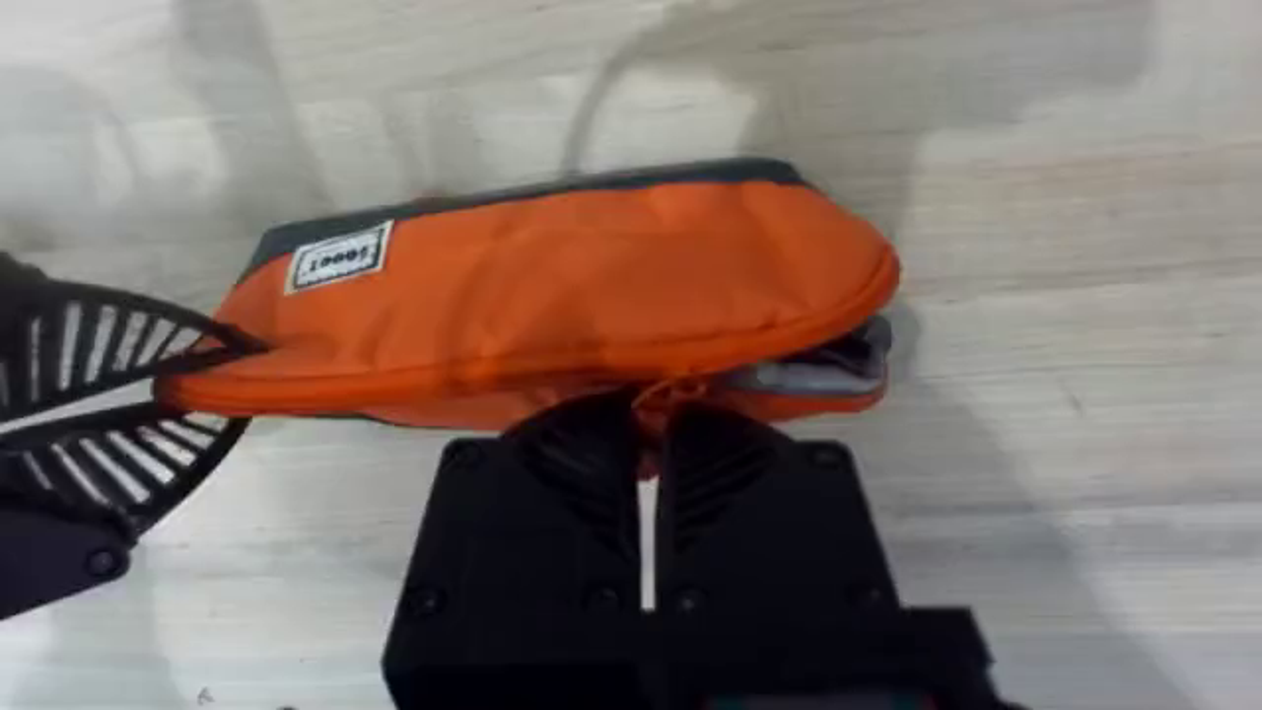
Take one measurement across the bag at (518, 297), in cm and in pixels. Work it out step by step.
Real size ≈ 21.7 cm
Edges: (218, 308), (896, 284)
Apparent size = √((896 − 218)² + (308 − 284)²) = 678 px
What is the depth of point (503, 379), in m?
0.195
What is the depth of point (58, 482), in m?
0.184
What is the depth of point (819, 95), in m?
0.250
